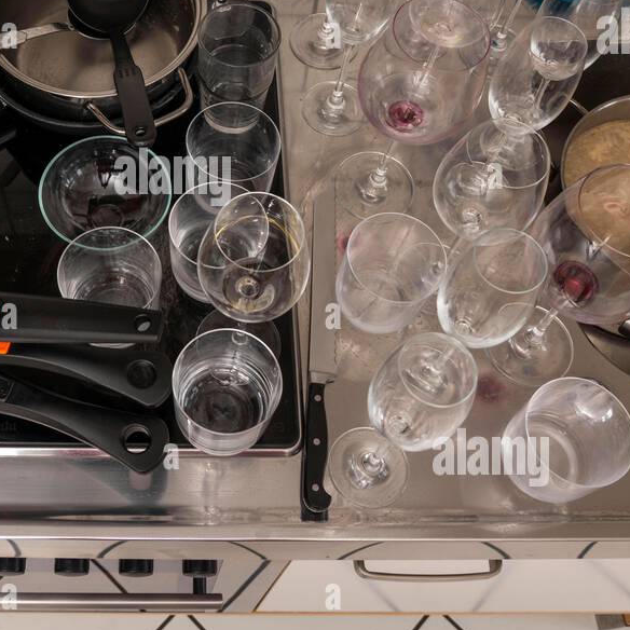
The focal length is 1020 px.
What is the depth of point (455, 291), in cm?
84.0
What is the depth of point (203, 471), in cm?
83.3
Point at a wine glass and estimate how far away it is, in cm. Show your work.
Location: (415, 94)
Edges: (356, 215), (457, 1)
Size in the image = sqrt((457 - 356)**2 + (215 - 1)**2) = 237 px
Actual size ~ 22.1 cm
Depth = focal length * actual size / size in the image = 1020 * 22.1 / 237 = 95.1 cm
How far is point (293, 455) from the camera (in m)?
0.837
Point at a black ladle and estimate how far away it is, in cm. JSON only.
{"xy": [112, 18], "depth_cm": 93.4}
